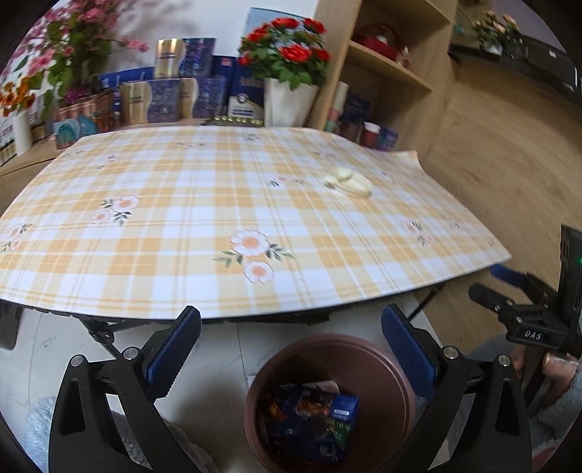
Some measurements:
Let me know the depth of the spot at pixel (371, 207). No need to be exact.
It's roughly 36 centimetres from the lens.
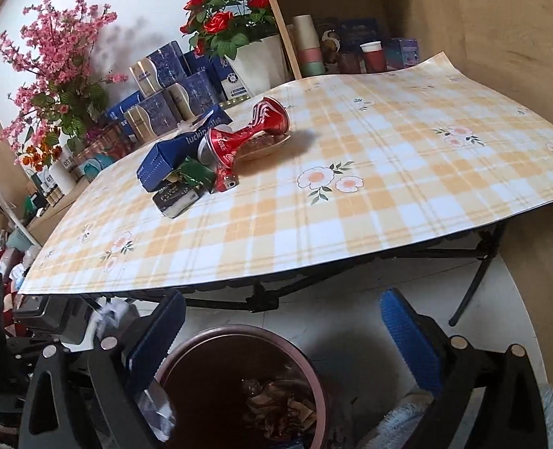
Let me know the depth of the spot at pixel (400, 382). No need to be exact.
It's roughly 44 centimetres from the lens.
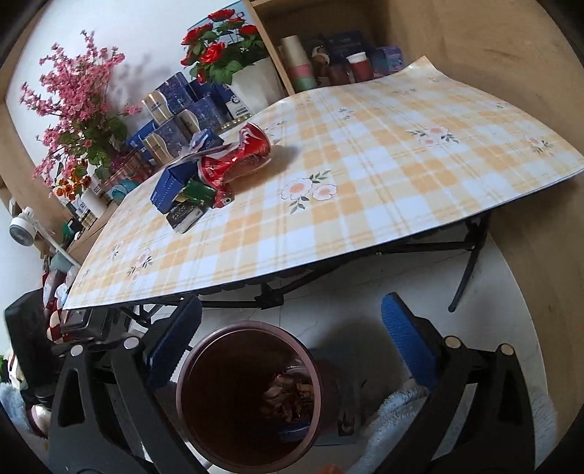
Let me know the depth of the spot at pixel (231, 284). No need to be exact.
It's roughly 20 centimetres from the lens.
